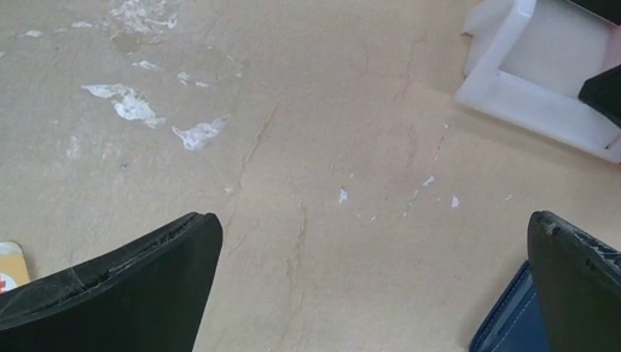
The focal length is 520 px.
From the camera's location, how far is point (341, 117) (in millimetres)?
308

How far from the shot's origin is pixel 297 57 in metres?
0.30

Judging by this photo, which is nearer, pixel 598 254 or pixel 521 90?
pixel 598 254

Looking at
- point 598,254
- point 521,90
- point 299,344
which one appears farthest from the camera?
point 299,344

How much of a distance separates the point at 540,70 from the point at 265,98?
0.18 metres

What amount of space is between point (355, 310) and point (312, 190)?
7.4 cm

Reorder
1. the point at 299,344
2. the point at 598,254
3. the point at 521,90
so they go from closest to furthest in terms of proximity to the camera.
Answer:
1. the point at 598,254
2. the point at 521,90
3. the point at 299,344

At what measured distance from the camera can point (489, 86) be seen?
0.28 m

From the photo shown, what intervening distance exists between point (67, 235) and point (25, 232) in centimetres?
1.8

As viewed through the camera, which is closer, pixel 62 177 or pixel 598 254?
pixel 598 254

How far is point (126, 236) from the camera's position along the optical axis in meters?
0.29

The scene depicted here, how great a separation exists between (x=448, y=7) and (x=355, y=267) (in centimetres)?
17.3

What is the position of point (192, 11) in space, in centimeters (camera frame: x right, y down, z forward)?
(-6.4, -9.2, 29.8)

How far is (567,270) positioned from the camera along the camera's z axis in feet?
0.36

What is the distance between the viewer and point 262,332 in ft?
0.99

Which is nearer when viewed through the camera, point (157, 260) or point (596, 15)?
point (157, 260)

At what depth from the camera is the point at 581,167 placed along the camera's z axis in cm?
33.0

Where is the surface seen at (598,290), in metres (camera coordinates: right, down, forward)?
(0.054, 0.022, 0.092)

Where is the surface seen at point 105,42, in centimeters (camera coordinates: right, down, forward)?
(-10.7, -7.1, 29.2)

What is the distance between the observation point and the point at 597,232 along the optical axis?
331 millimetres

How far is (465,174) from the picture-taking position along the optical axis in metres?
0.32

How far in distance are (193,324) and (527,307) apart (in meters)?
0.24

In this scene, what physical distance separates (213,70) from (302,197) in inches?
3.42
